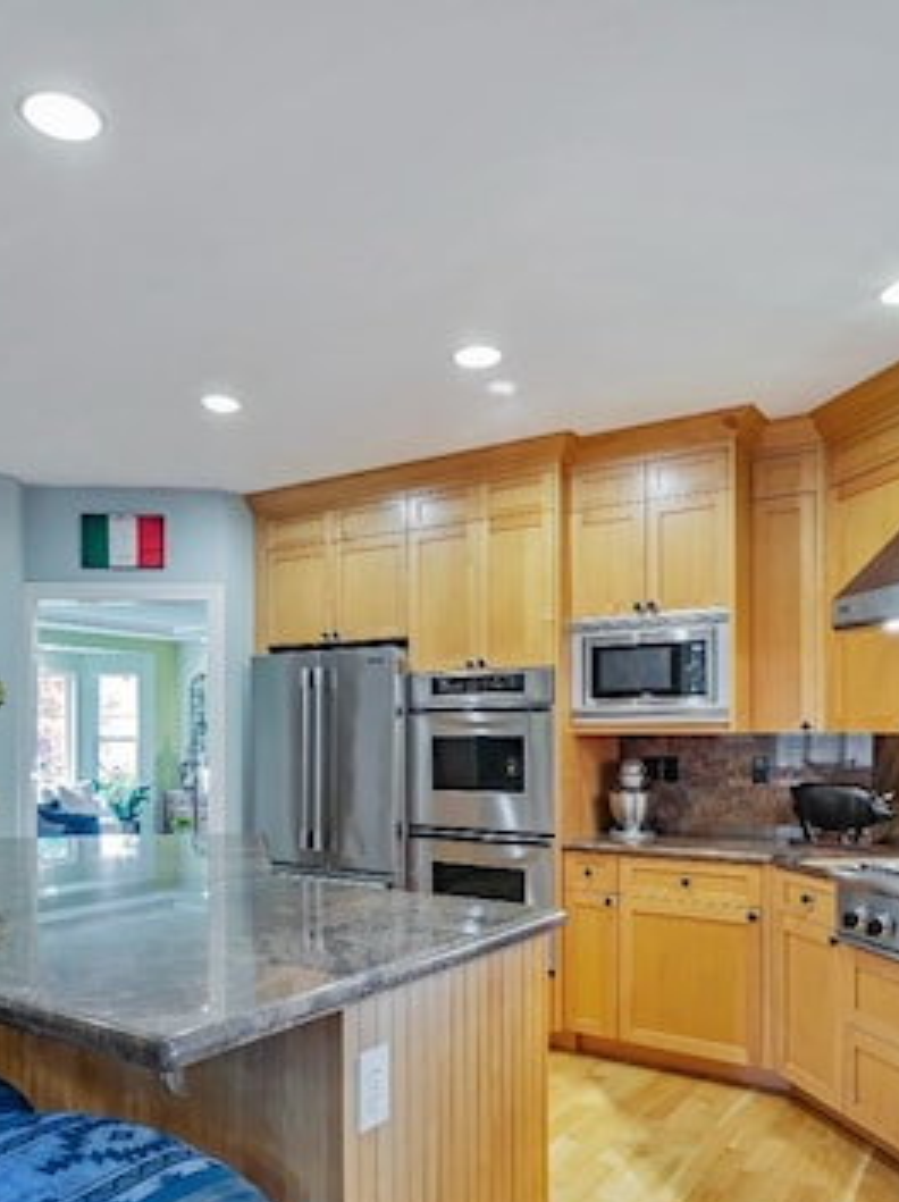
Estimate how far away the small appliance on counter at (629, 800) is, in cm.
422.3
